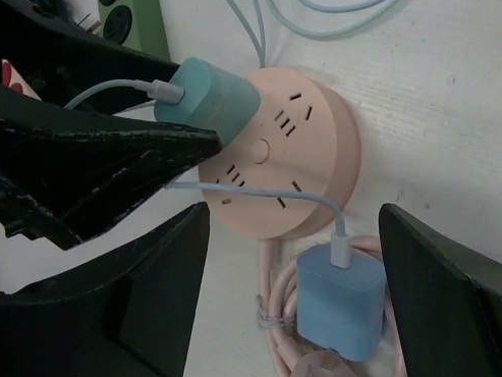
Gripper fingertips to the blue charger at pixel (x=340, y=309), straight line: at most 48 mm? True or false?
False
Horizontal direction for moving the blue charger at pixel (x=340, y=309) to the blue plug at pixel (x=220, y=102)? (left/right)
Left
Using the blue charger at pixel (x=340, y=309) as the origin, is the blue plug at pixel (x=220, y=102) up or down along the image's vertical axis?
Up
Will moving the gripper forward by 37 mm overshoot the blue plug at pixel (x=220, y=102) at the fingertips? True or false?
False
